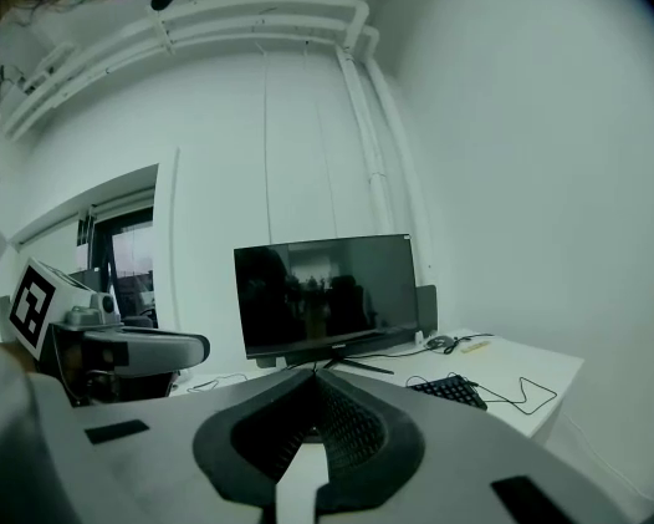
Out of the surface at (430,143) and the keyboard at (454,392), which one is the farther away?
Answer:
the surface at (430,143)
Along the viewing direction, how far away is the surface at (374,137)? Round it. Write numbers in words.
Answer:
ninety-three centimetres
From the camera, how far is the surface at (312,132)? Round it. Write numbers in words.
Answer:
ninety-five centimetres
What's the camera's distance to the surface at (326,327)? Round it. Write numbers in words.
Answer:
sixty centimetres
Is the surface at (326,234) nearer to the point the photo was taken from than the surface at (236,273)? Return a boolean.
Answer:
false
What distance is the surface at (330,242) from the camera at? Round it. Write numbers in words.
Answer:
sixty-three centimetres
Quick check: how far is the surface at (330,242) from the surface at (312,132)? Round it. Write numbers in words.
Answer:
seventy-three centimetres
